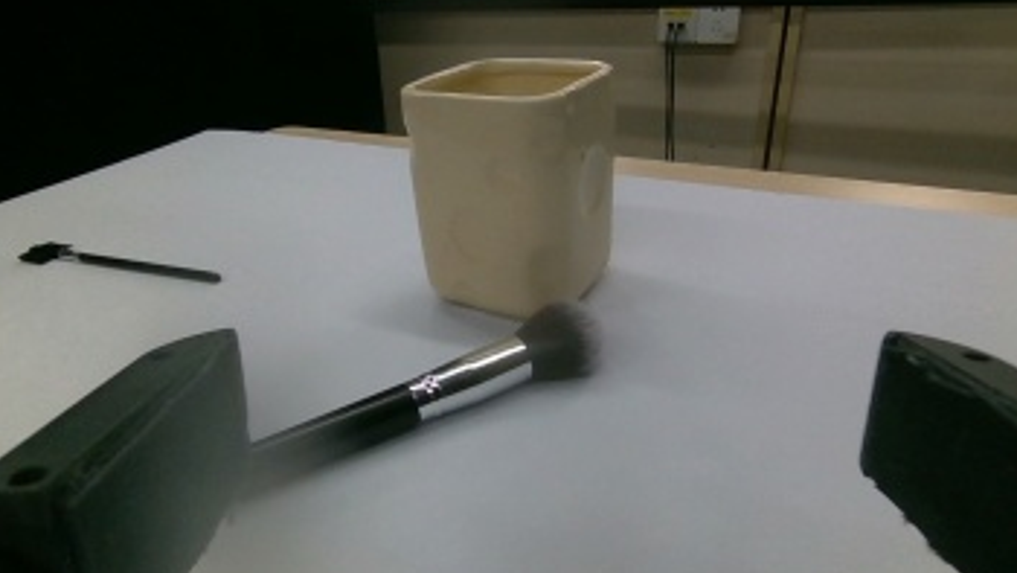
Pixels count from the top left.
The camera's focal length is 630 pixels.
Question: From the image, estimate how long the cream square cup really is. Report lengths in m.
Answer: My estimate is 0.134 m.

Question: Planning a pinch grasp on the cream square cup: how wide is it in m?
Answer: roughly 0.095 m

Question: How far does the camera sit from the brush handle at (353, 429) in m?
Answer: 0.235 m.

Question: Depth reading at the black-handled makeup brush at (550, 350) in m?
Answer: Estimated at 0.260 m.

